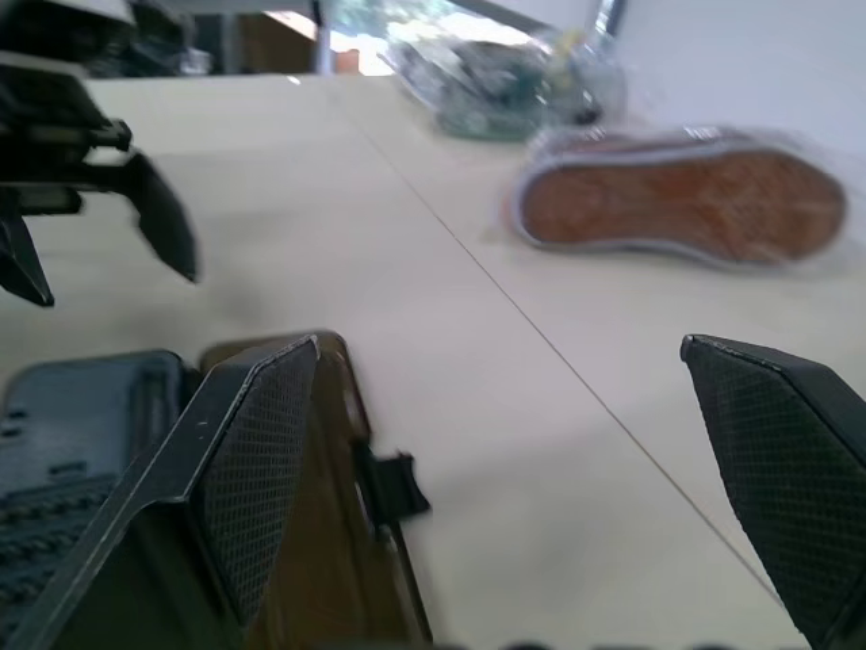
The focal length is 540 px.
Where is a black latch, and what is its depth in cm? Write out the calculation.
Pixel: (393, 494)
Edges: (361, 491), (413, 473)
Span in pixels = sqrt((413 - 361)**2 + (491 - 473)**2) = 55 px
Real span ~ 2.7 cm
Depth = focal length * real span / span in pixels = 540 * 2.7 / 55 = 26.5 cm
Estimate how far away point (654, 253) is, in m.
0.471
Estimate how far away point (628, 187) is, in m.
0.424
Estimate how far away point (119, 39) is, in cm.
22.2
